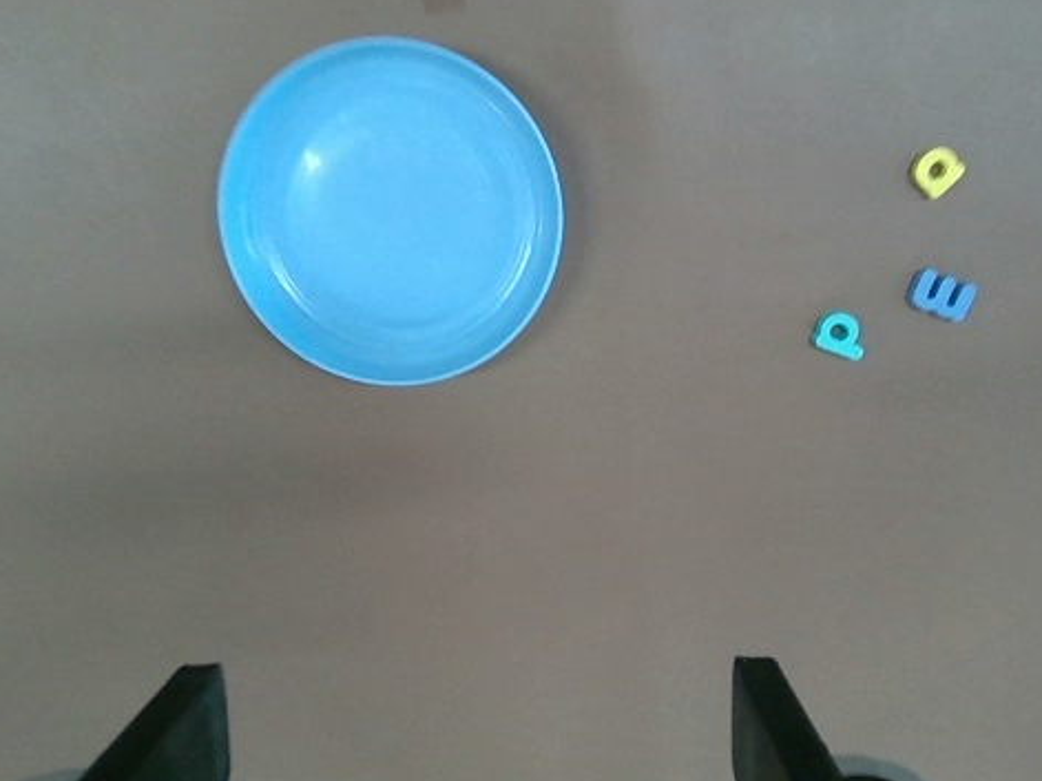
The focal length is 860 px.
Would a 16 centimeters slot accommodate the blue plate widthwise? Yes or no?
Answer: no
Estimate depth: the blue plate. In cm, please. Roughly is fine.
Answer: approx. 51 centimeters
